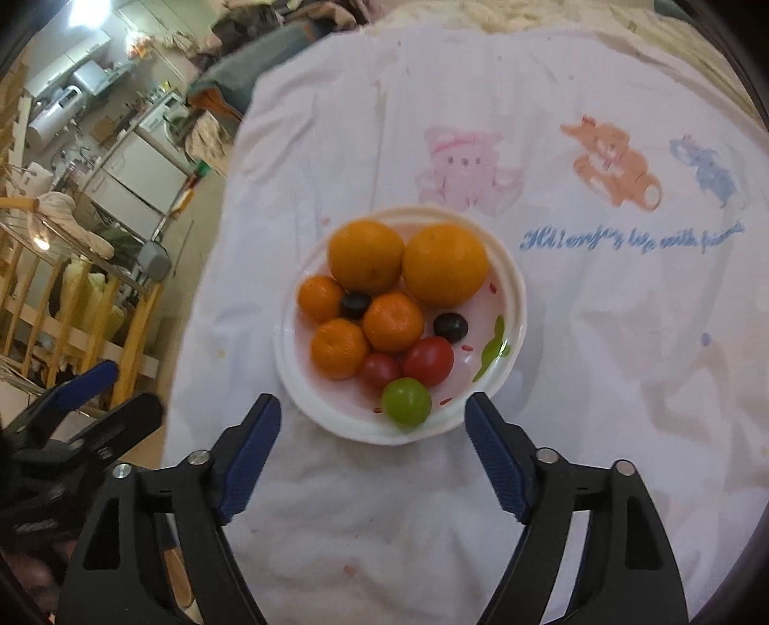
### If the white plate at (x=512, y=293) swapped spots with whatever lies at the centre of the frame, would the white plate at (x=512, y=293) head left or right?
left

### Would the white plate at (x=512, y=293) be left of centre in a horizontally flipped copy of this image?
yes

